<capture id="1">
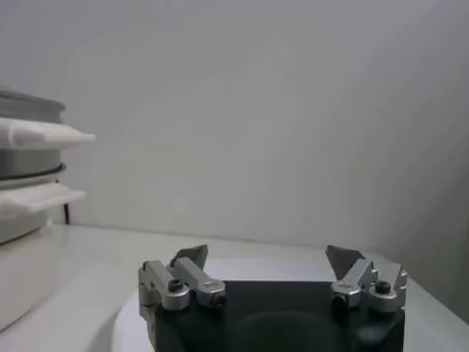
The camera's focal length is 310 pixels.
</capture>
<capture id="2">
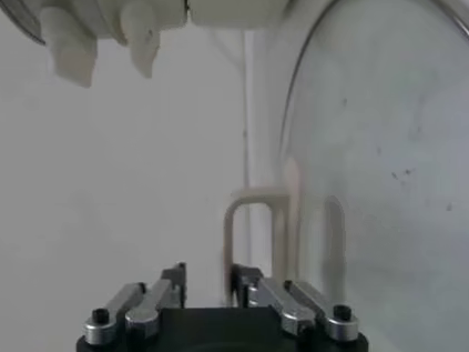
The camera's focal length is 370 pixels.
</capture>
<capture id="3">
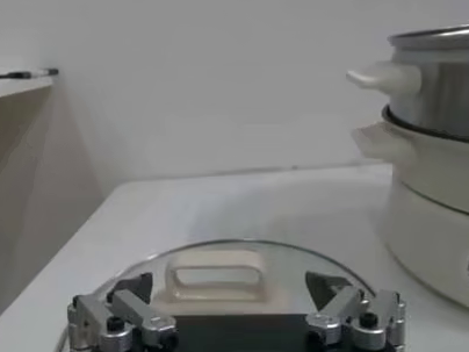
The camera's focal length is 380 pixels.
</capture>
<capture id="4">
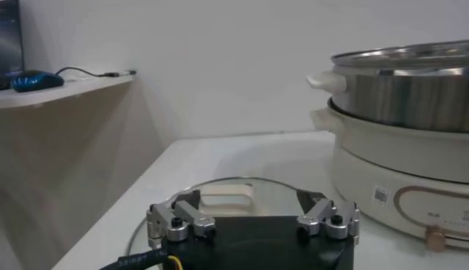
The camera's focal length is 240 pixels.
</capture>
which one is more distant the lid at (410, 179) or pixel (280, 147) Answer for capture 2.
Pixel (280, 147)
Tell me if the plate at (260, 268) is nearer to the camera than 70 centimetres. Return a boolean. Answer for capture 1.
True
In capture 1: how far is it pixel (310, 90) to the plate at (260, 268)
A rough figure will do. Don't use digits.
Thirty-five centimetres
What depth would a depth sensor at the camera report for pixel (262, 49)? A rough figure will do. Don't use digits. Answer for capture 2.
Forty-four centimetres
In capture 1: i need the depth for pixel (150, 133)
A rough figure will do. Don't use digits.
Sixty-two centimetres
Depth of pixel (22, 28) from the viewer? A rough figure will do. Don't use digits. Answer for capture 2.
Twenty-seven centimetres
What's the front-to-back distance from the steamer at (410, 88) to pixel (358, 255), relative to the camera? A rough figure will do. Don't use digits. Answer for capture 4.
Four centimetres
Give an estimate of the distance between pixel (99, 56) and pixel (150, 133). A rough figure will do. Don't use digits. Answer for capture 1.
Seventeen centimetres
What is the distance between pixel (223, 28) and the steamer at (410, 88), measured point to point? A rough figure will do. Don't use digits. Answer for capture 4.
Fifty-one centimetres
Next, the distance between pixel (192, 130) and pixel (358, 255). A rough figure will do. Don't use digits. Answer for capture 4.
Fifty-six centimetres
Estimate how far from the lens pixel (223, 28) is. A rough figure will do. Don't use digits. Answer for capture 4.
Sixty-four centimetres
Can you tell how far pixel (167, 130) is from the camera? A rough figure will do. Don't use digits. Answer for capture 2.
Sixty centimetres
